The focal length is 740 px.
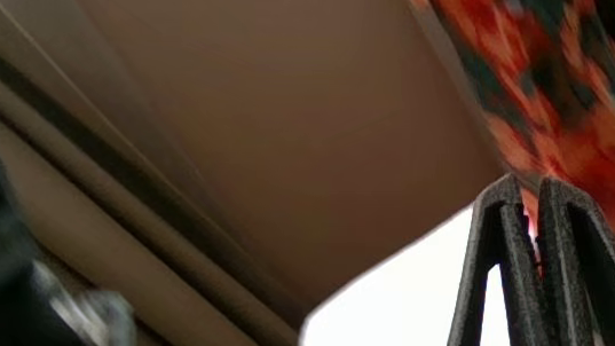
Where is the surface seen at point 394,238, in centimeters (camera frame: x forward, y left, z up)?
(188.8, -22.4, -17.0)

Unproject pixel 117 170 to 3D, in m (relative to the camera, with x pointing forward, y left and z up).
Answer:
(1.556, 0.354, 0.000)

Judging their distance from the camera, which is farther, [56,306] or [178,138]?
[178,138]

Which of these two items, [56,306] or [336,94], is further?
[336,94]

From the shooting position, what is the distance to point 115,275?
156.0cm

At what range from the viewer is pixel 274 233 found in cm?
180.0

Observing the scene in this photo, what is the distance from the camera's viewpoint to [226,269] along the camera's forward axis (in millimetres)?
1748

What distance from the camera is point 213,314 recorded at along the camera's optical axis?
1.713 meters

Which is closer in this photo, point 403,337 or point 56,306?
point 56,306

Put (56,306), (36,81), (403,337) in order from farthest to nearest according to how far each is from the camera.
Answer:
1. (36,81)
2. (403,337)
3. (56,306)

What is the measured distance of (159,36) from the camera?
1.567 metres

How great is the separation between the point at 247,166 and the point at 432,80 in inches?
18.12

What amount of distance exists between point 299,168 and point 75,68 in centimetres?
49.8

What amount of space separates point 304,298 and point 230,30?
27.18 inches

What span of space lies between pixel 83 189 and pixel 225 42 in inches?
15.61

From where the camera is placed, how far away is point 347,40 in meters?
1.643

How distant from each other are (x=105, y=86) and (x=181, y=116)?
0.158m

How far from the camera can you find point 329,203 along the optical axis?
1796mm

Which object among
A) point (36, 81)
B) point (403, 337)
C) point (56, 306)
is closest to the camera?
point (56, 306)

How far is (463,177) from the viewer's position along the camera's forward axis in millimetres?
1852

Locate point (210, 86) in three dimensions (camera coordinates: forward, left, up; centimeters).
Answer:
(162.6, 18.8, 17.3)

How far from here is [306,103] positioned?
1.687 metres

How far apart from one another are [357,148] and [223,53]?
0.367 meters
